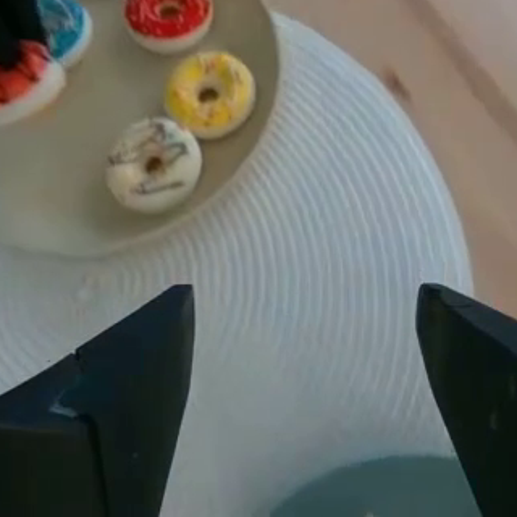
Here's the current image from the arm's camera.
Prompt: Quick one: in the image, is the beige plate @ column 16, row 175 right of the yellow donut @ column 210, row 91 or left of it?
Response: left

Prompt: Should the beige plate @ column 16, row 175 go down or up in the frame in order to reach the blue mini donut @ column 63, row 13?
Response: up

Prompt: Image-space vertical direction needed to move the beige plate @ column 16, row 175 onto the red donut @ column 170, row 0: up or down?
Response: up

Prompt: Do you think the yellow donut @ column 210, row 91 is narrow enough for the gripper fingers if they open to 9 cm?
Response: yep

Prompt: The red donut @ column 170, row 0 is the target. Which way does the blue mini donut @ column 63, row 13 have to move in the image to reach it, right or left?
Response: right

Prompt: in the picture, is the blue mini donut @ column 63, row 13 down or up relative to the yellow donut @ column 210, row 91?
Response: up

